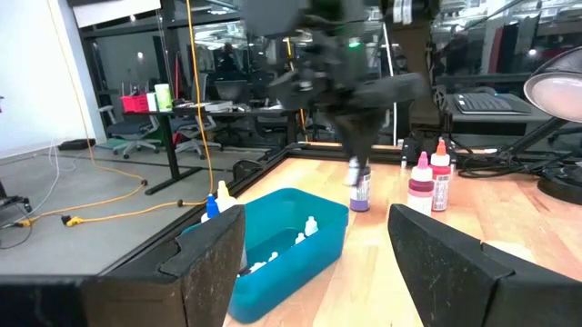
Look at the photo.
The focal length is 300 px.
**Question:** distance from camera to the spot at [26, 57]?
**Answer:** 153.6 in.

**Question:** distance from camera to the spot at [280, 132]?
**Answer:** 128.3 in.

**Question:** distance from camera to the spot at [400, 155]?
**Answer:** 29.9 in.

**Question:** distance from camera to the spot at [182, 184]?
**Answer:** 120.3 in.

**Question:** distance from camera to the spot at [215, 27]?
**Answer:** 147.6 in.

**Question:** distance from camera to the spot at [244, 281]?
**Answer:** 10.9 in.

